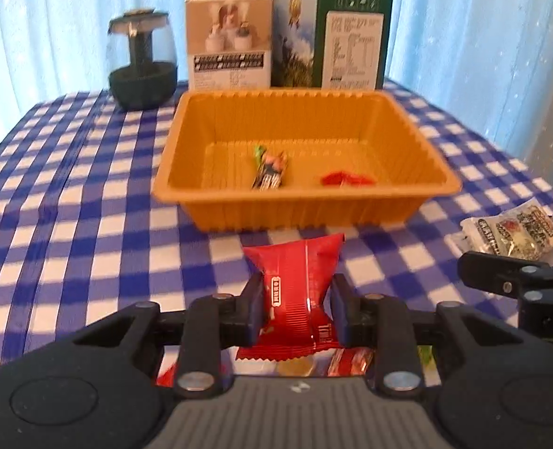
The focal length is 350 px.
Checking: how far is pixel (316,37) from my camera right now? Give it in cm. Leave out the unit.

42.2

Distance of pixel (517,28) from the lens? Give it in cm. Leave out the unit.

64.5

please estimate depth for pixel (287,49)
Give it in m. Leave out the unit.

0.516

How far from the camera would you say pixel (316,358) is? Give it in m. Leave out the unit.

0.230

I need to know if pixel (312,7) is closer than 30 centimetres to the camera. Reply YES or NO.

NO

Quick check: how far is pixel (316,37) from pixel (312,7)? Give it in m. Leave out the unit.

0.044

